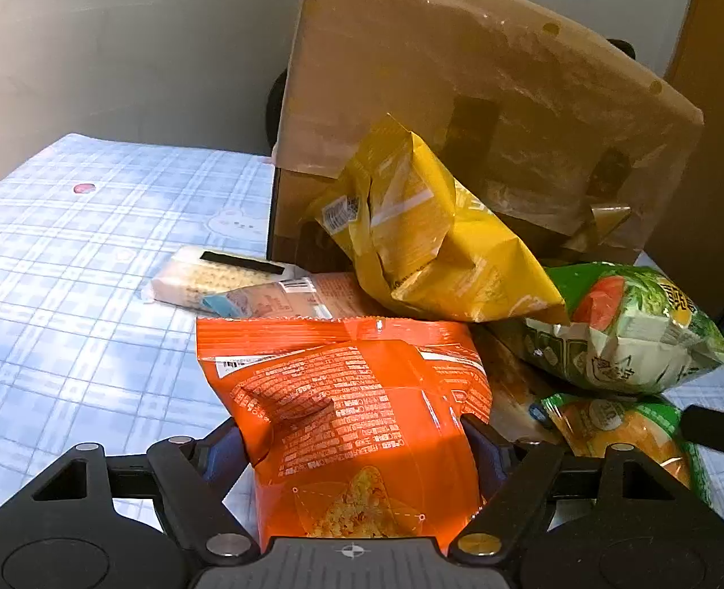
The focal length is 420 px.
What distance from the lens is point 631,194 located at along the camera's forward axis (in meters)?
0.221

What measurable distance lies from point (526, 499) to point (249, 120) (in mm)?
1541

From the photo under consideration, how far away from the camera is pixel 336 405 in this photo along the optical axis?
12.1 cm

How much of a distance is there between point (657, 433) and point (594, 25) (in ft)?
4.086

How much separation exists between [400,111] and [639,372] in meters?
0.183

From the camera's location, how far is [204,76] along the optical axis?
1138mm

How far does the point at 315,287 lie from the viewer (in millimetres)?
225

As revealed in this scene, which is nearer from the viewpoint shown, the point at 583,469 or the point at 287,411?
the point at 583,469

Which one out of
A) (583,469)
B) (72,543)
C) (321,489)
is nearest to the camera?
(72,543)

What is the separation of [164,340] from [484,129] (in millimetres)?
234

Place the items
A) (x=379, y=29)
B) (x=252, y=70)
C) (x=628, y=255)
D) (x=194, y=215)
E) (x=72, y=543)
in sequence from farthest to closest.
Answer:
(x=252, y=70), (x=194, y=215), (x=628, y=255), (x=379, y=29), (x=72, y=543)

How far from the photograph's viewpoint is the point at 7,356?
21.5cm

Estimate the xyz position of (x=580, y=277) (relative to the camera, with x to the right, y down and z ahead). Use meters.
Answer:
(0.129, -0.011, 0.228)

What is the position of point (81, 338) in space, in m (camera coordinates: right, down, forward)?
(-0.192, 0.027, 0.246)

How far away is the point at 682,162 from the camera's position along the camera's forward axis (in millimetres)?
202

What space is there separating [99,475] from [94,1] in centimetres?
115.9

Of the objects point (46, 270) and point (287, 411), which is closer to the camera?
point (287, 411)

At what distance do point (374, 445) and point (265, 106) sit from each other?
147.6 centimetres

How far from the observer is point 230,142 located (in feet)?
4.520

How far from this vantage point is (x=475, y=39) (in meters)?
0.167

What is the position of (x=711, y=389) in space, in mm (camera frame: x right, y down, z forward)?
(369, 92, 327)

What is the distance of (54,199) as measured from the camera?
1.253 feet

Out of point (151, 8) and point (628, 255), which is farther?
point (151, 8)
